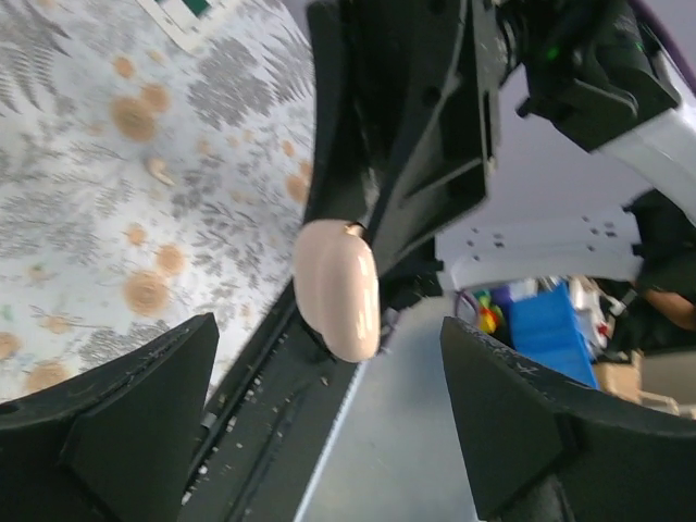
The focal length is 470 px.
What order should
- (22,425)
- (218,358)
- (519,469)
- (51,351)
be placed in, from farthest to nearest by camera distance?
(218,358) → (51,351) → (519,469) → (22,425)

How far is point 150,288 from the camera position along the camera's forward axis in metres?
0.412

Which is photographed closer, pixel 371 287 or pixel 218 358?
pixel 371 287

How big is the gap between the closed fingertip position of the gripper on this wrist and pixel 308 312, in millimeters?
51

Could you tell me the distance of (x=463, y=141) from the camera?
21.6cm

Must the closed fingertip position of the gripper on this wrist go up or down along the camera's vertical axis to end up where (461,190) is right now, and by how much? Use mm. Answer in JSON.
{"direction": "up", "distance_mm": 54}

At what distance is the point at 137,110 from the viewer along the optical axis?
45.1cm

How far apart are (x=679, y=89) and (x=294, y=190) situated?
16.19 inches

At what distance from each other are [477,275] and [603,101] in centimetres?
25.8

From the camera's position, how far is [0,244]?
0.330m

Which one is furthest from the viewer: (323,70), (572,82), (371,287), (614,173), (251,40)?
(614,173)

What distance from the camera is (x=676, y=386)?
3906 mm

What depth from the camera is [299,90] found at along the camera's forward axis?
674 millimetres

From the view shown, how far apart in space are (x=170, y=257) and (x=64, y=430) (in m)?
0.395

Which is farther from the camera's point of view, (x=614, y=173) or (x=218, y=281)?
(x=614, y=173)

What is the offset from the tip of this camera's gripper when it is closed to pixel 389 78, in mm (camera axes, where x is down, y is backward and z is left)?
(-107, -75, -27)

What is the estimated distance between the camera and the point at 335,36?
0.211 m

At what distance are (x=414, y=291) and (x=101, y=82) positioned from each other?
37.6cm

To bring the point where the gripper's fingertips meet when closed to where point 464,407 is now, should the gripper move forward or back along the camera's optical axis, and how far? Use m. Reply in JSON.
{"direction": "back", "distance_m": 0.026}

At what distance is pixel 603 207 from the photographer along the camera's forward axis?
783mm

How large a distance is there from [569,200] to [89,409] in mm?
839

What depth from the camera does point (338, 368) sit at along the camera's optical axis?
574 millimetres

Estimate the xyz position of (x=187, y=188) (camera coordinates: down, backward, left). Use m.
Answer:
(-0.074, -0.473, 0.164)

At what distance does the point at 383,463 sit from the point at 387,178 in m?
0.495

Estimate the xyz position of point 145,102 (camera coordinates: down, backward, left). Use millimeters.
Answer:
(-158, -461, 203)

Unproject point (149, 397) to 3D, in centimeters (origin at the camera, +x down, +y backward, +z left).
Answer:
(2.8, -9.4, 4.1)

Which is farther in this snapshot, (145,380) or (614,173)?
(614,173)
